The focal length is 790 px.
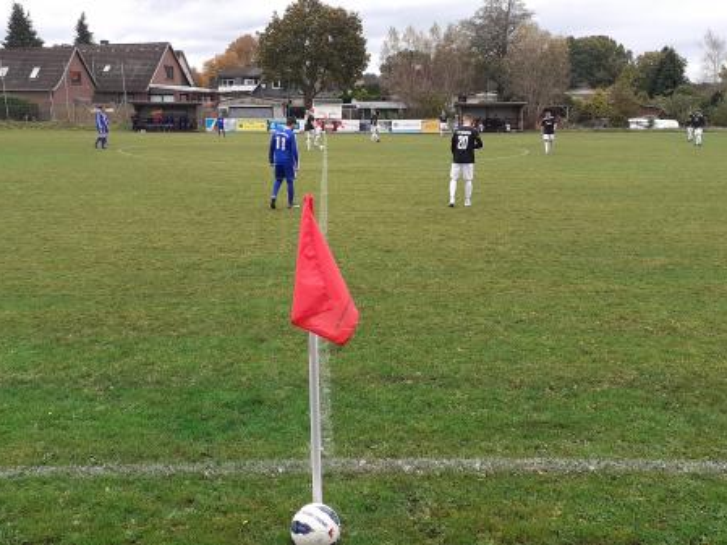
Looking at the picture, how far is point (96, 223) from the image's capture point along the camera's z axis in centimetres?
1380

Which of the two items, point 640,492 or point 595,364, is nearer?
point 640,492

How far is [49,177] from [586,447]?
20676 mm

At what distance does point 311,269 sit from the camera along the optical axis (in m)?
3.78

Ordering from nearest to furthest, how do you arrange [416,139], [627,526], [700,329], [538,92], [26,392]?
[627,526] → [26,392] → [700,329] → [416,139] → [538,92]

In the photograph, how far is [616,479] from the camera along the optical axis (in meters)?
4.49

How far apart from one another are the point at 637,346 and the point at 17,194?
50.5 ft

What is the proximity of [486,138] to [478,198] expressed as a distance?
116ft

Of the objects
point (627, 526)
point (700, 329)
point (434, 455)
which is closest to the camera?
point (627, 526)

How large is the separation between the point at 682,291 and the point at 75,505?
7014 mm

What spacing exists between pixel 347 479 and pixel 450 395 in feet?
4.82

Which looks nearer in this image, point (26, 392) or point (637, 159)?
point (26, 392)

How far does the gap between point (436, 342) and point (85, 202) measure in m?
11.8

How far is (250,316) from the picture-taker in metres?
7.84

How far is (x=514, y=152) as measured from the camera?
35075 mm

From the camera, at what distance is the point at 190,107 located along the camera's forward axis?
2534 inches

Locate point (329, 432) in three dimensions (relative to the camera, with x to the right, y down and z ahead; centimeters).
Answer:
(-22, 103, 506)

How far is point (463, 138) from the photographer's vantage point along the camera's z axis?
15.3 metres

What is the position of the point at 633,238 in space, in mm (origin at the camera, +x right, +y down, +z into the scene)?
(4202, -529, 12327)

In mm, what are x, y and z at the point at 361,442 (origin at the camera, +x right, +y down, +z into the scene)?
(-11, 1062, 4919)

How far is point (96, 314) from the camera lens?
7.90m

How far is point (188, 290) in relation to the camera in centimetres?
894

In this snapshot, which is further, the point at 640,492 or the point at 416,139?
the point at 416,139
